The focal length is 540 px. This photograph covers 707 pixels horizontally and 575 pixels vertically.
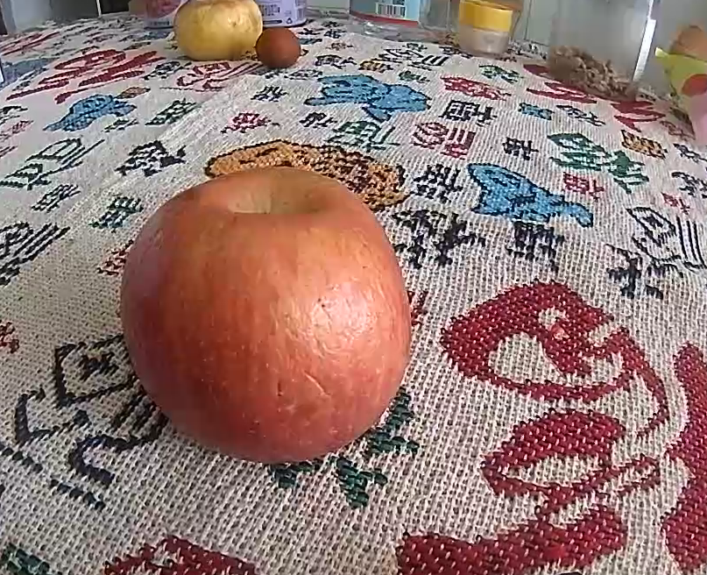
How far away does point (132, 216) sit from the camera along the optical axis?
0.21 metres

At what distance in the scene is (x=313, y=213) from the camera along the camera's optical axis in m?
0.11

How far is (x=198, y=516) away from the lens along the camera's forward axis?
4.34 inches

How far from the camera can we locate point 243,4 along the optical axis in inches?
14.28

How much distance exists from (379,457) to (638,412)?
0.267 feet

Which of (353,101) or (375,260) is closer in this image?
(375,260)

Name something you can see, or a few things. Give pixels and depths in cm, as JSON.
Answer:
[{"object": "yellow fruit", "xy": [216, 24], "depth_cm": 35.5}, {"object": "small brown fruit", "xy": [279, 47], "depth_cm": 34.7}, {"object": "red apple", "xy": [266, 321], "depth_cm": 9.5}, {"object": "yellow-lidded pot", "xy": [487, 24], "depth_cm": 41.1}, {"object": "black-lidded jar", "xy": [604, 24], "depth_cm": 36.6}]

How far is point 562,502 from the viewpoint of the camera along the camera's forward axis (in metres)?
0.12

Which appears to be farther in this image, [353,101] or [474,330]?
[353,101]

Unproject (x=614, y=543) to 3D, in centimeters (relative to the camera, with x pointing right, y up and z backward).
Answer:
(6.6, -5.9, -11.1)

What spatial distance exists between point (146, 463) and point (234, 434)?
36 mm

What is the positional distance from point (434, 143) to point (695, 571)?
0.22 metres

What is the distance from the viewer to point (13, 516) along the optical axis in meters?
0.10

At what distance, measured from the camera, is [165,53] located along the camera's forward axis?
1.344ft

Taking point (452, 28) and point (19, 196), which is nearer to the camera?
point (19, 196)

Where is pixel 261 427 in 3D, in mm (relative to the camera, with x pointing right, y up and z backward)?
(-18, -27, -100)

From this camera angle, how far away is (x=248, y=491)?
4.58 inches

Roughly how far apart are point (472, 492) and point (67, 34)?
67.0 cm
